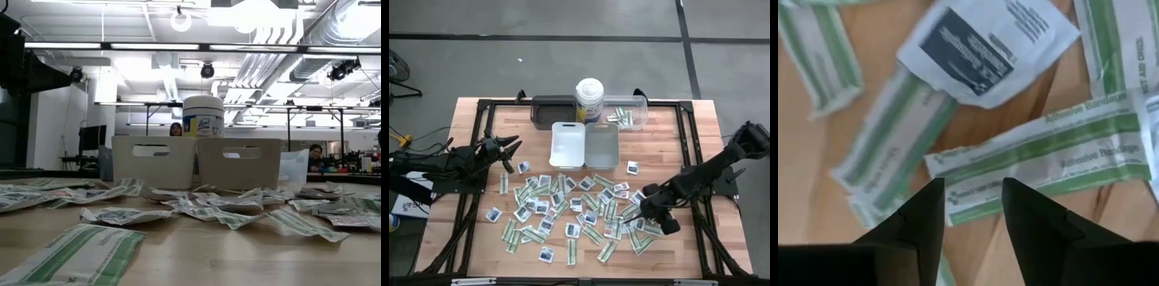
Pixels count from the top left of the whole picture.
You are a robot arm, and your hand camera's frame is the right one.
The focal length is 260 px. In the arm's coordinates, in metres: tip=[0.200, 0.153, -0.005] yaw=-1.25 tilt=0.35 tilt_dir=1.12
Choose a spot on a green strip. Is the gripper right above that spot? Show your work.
Green strip: pixel (1042, 162)
Going straight down, the gripper lands at: (981, 182)
Offset right in the picture ≈ 0.026 m
Offset up in the picture ≈ 0.010 m
Picture right, in the arm's axes = (cos(yaw), sin(yaw)) = (cos(-1.25), sin(-1.25)) = (0.315, -0.949)
Picture up, in the arm's axes = (-sin(yaw), cos(yaw)) = (0.949, 0.315)
Move = offset right × picture right + offset up × picture up = 0.026 × (0.315, -0.949) + 0.010 × (0.949, 0.315) = (0.018, -0.022) m
Goal = tip + move = (0.200, 0.153) + (0.018, -0.022) = (0.218, 0.131) m
Distance to move = √(0.018² + (-0.022)²) = 0.028 m
Lined up (within 0.02 m)? 0.028 ≥ 0.02, so no
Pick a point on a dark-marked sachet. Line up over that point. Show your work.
Dark-marked sachet: pixel (987, 48)
Going straight down, the gripper lands at: (981, 182)
Offset right in the picture ≈ 0.002 m
Offset up in the picture ≈ 0.057 m
Picture right, in the arm's axes = (cos(yaw), sin(yaw)) = (cos(-1.25), sin(-1.25)) = (0.315, -0.949)
Picture up, in the arm's axes = (-sin(yaw), cos(yaw)) = (0.949, 0.315)
Move = offset right × picture right + offset up × picture up = 0.002 × (0.315, -0.949) + 0.057 × (0.949, 0.315) = (0.055, 0.016) m
Goal = tip + move = (0.200, 0.153) + (0.055, 0.016) = (0.255, 0.169) m
Distance to move = √(0.055² + 0.016²) = 0.057 m
Lined up to begin with (within 0.02 m)? 0.057 ≥ 0.02, so no
